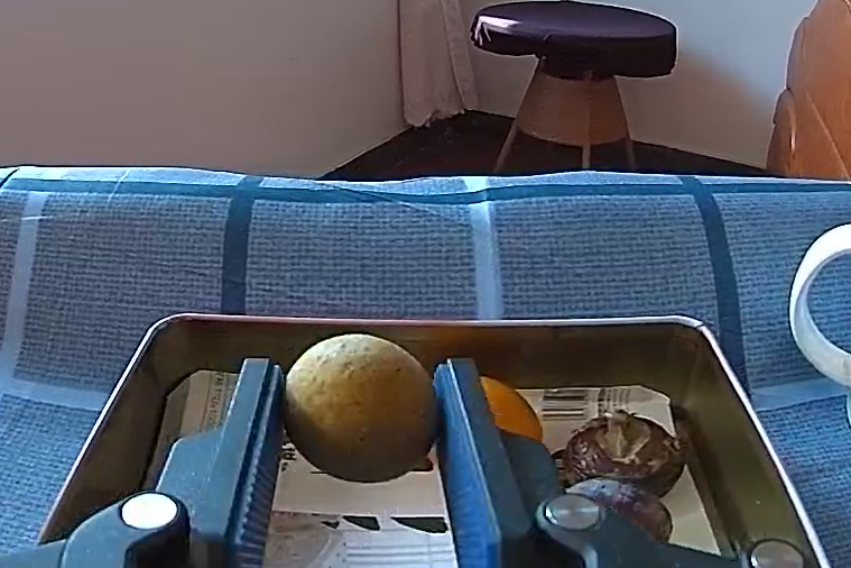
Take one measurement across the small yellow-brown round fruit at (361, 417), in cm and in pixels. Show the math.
Real size ~ 2.5 cm
Edges: (361, 333), (361, 482)
Size in the image = 482 - 333 = 149 px
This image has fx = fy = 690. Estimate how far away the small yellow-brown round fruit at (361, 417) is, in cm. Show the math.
Distance from the camera = focal length * real size / size in the image = 690 * 2.5 / 149 = 11.6 cm
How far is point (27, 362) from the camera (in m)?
0.276
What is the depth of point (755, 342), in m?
0.252
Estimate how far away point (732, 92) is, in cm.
206.7
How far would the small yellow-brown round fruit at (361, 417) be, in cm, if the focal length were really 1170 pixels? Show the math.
Distance from the camera = focal length * real size / size in the image = 1170 * 2.5 / 149 = 19.6 cm
